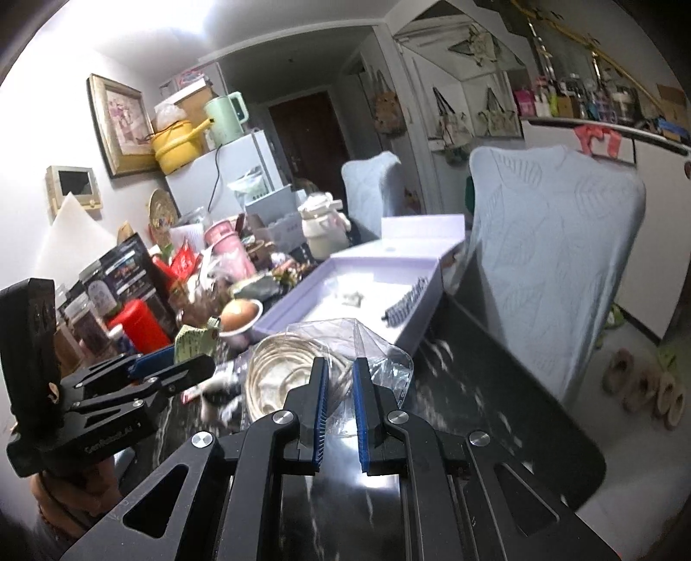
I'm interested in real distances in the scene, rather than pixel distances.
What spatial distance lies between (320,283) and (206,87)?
4.188ft

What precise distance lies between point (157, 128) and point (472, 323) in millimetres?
1348

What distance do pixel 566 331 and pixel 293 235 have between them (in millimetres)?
761

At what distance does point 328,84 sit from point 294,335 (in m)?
4.23

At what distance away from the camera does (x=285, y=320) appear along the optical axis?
437mm

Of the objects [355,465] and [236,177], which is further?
[236,177]

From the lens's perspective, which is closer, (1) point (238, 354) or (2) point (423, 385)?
(2) point (423, 385)

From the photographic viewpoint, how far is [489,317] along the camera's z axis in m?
0.54

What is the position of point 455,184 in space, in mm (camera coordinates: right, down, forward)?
(963, -923, 1944)

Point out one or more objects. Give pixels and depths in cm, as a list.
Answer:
- green packet (192, 343): 17.4 cm

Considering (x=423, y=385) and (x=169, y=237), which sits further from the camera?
(x=169, y=237)

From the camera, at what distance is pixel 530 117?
3.266 ft

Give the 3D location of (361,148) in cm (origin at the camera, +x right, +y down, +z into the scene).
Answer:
(29.3, -203.4, 330.5)

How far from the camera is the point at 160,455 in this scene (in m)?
0.27

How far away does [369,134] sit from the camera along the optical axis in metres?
2.95

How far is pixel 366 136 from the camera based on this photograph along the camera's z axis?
3035 millimetres

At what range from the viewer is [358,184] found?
0.90m

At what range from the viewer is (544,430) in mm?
178
